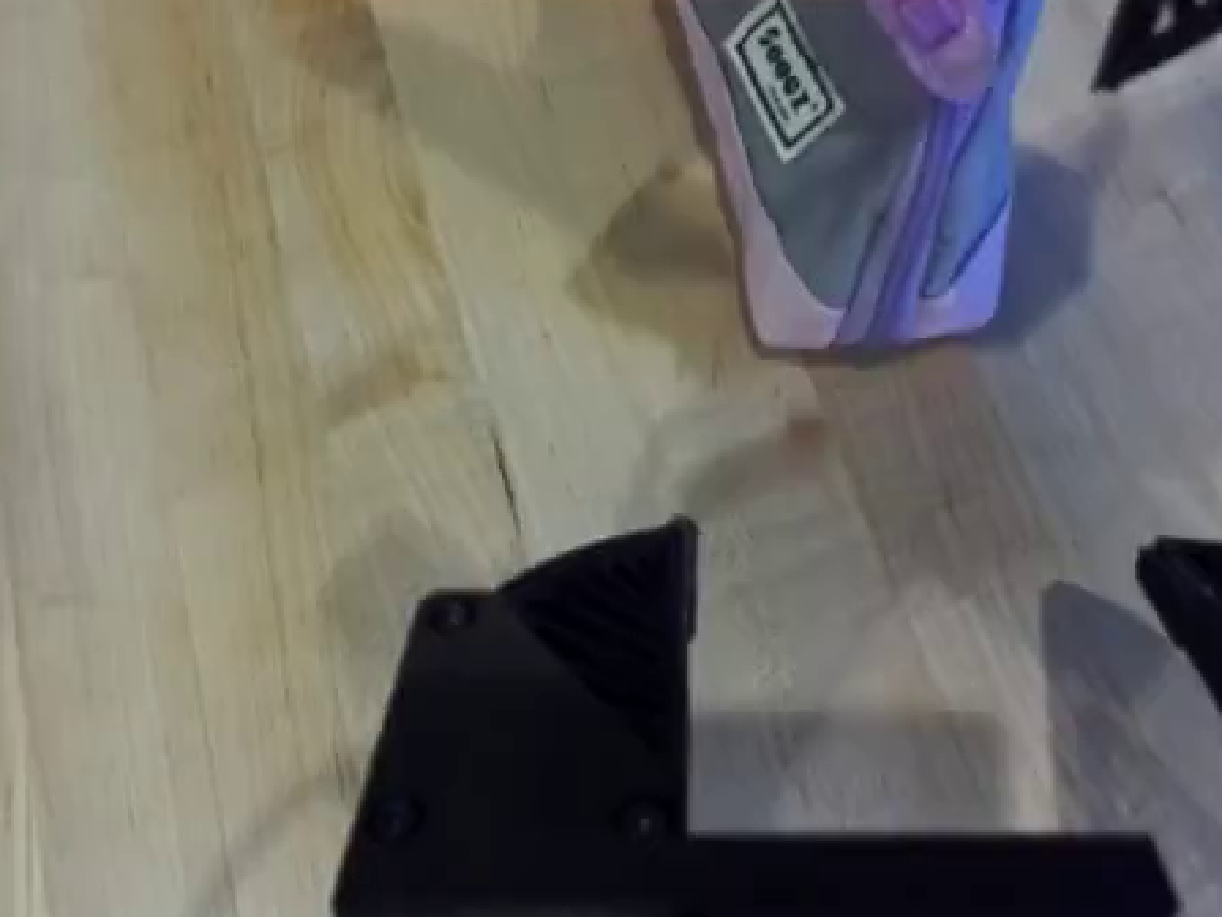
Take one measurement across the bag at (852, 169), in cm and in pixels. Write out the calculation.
Physical size ≈ 7.6 cm
Edges: (721, 169), (1013, 169)
Size in pixels = 1013 - 721 = 292 px
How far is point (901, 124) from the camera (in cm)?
22.1
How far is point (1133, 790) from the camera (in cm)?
24.6
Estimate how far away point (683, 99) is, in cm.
31.4
